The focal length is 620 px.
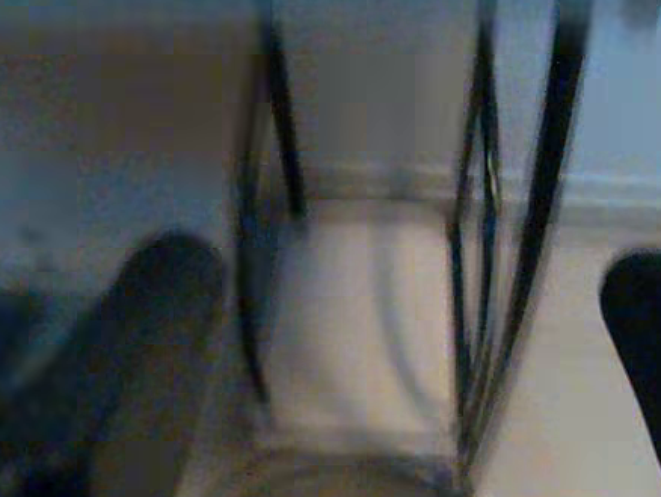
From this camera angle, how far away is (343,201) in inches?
33.11

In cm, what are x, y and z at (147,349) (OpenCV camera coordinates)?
(-2.2, 1.2, 7.6)

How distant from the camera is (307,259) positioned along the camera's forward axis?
0.804 metres

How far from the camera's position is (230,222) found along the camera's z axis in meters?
0.501

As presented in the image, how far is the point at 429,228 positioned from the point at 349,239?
11.0 cm

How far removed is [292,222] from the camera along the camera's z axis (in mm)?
834

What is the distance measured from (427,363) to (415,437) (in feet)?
0.285

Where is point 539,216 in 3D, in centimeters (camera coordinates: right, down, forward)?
(12.6, -1.9, 36.2)

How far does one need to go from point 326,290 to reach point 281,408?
0.508 ft

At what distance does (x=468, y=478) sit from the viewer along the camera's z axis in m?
0.658

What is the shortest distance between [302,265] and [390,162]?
19.1cm

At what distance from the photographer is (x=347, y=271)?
0.794m

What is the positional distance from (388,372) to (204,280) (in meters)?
0.651

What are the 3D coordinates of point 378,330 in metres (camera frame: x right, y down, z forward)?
(0.059, 0.099, 0.753)

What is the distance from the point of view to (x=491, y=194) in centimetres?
53.2

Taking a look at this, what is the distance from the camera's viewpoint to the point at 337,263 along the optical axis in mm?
799

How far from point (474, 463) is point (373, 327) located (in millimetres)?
195

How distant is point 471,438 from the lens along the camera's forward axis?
0.585m
